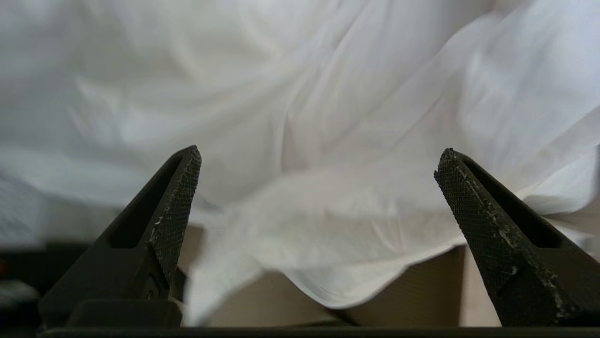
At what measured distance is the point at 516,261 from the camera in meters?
0.077

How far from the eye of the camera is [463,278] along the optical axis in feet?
1.681

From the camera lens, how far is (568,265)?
0.071m

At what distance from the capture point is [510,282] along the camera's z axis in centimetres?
8.0

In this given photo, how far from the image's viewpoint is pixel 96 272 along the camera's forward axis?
0.067 meters

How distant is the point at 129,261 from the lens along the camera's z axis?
70 mm

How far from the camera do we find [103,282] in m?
0.064

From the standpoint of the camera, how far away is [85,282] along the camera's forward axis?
0.064 metres

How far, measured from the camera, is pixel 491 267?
0.088 meters
